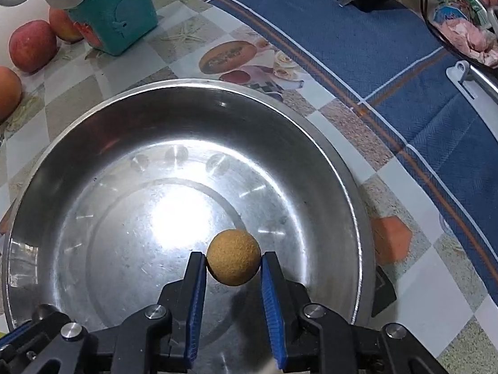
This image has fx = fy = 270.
Input: The blue cloth at 381,62 stays where it is. Does the teal box at 118,12 need to be moved left or right to reach it?
Output: Right.
Input: Is the teal box at 118,12 farther from or closer to the camera than the small yellow-brown fruit at 235,252? State which.
Output: Farther.
Input: The blue cloth at 381,62 stays put; to reach it, must the small yellow-brown fruit at 235,252 move farther from the camera or closer to it?
Output: Farther.
Input: Horizontally in the image, is the small yellow-brown fruit at 235,252 on the left or the right of the teal box at 118,12?
Output: Right.
